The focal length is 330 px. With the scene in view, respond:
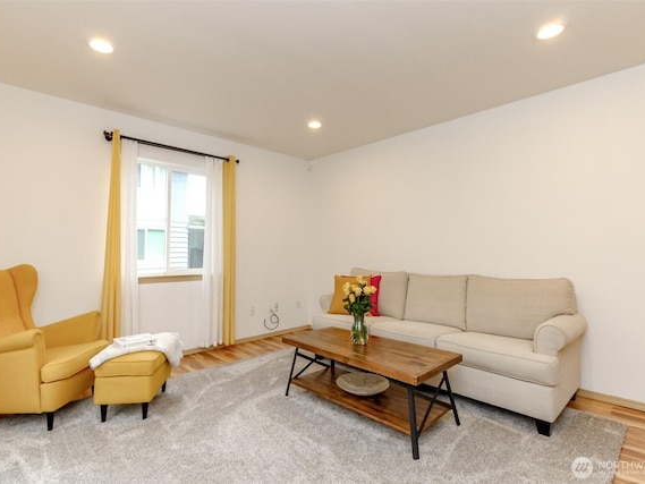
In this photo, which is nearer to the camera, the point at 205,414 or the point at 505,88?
the point at 205,414

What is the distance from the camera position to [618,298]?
8.84 ft

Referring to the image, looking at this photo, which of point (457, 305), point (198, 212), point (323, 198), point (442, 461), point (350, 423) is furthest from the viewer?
point (323, 198)

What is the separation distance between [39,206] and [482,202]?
428cm

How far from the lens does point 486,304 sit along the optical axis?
119 inches

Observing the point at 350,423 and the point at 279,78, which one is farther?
the point at 279,78

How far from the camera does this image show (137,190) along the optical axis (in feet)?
11.6

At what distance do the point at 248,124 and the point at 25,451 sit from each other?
330 centimetres

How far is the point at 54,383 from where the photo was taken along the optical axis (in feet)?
7.01

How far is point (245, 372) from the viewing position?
324cm

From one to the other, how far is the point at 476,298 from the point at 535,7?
2.23 m

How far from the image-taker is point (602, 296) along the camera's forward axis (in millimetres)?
2756

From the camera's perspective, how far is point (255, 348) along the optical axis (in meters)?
4.09

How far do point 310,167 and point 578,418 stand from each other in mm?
4325

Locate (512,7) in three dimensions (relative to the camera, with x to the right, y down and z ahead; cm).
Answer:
(112, -138, 196)

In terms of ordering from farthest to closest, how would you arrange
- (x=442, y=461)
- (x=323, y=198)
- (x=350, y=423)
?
1. (x=323, y=198)
2. (x=350, y=423)
3. (x=442, y=461)

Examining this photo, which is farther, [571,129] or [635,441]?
[571,129]

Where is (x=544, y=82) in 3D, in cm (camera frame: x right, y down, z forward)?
(189, -136, 286)

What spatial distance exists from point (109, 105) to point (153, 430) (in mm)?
3011

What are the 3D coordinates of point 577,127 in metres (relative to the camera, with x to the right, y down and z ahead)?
(2.19, -0.99, 2.90)

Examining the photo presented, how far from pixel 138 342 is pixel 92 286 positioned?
1.27 m

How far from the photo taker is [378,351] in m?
2.36

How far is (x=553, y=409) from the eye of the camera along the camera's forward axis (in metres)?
2.14
